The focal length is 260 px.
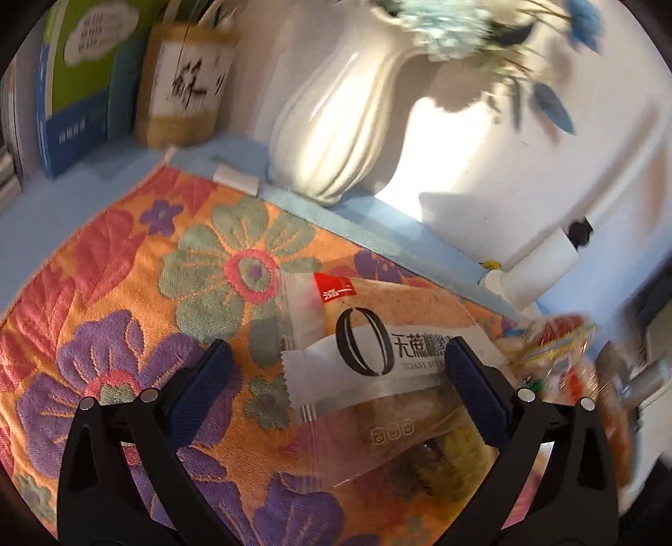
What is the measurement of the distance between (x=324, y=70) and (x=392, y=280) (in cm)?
15.7

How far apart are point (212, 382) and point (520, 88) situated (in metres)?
0.321

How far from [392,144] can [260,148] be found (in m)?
0.139

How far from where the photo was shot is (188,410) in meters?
0.064

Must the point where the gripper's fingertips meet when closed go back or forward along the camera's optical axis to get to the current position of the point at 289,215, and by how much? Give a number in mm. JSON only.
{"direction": "forward", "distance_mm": 44}

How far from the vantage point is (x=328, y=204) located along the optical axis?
0.727 ft

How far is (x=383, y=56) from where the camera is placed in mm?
126

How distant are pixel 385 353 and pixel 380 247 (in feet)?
0.354

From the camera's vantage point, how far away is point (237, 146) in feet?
0.772

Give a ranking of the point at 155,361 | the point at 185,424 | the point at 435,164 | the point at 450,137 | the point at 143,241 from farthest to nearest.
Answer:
the point at 435,164 > the point at 450,137 > the point at 143,241 > the point at 155,361 > the point at 185,424

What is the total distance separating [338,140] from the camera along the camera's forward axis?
6.43 inches

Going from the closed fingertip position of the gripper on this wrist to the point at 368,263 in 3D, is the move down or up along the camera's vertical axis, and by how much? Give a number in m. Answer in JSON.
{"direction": "up", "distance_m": 0.039}

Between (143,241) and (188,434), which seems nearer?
(188,434)

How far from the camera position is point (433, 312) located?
0.416 ft

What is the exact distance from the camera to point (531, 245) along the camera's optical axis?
27.3 centimetres

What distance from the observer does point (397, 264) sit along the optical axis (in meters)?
0.190

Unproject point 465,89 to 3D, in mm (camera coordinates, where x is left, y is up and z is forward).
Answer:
(-123, 171, 179)

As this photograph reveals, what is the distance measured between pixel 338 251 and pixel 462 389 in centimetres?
11.7

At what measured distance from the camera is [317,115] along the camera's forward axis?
0.503 feet

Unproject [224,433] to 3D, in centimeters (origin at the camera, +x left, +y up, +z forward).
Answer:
(4.5, -6.7, 8.2)

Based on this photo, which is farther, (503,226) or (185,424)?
(503,226)

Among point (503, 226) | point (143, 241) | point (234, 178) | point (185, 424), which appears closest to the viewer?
point (185, 424)

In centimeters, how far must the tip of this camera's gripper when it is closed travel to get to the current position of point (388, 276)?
6.8

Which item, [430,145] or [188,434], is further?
[430,145]

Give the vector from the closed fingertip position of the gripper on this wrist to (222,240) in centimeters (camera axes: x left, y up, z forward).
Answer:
(6.6, 5.2, 1.0)

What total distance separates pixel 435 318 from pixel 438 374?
0.104ft

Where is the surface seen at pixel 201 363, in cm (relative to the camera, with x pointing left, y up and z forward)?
(5.0, -3.5, 8.2)
